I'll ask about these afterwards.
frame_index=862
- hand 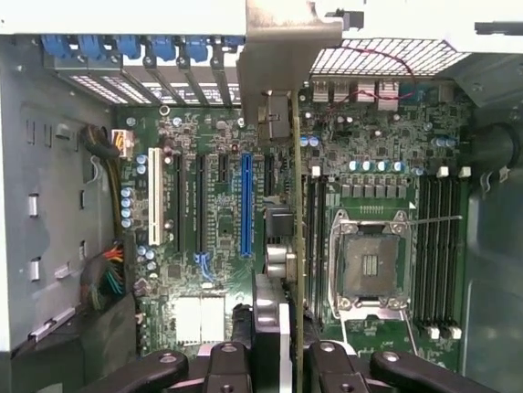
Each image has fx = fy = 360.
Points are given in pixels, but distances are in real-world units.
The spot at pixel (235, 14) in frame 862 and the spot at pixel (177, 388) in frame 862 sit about 0.163 m from each other.
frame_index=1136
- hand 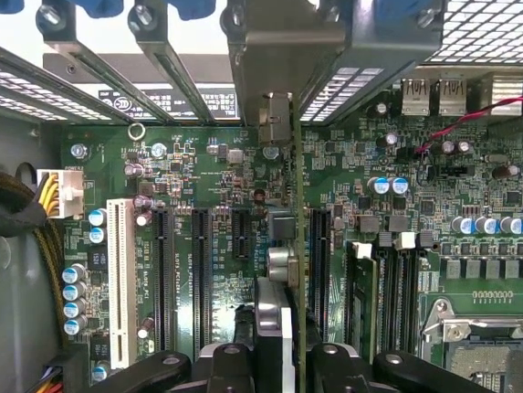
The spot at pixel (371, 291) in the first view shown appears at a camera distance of 0.333 m.
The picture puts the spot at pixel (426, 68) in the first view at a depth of 0.269 m.
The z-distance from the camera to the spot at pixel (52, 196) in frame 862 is 0.228 m.
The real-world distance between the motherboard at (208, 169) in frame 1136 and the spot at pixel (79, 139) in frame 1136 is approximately 0.069 m.
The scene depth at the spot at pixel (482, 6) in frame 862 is 0.199 m.
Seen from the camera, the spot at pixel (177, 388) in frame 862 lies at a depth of 0.091 m.
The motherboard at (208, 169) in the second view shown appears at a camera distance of 0.187 m.
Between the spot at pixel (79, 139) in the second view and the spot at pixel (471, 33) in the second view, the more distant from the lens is the spot at pixel (79, 139) in the second view.
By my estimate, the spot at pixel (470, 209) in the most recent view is 0.191 m from the camera.
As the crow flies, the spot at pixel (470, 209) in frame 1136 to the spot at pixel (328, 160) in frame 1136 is 0.079 m.
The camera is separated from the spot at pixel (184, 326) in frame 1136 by 0.187 m.
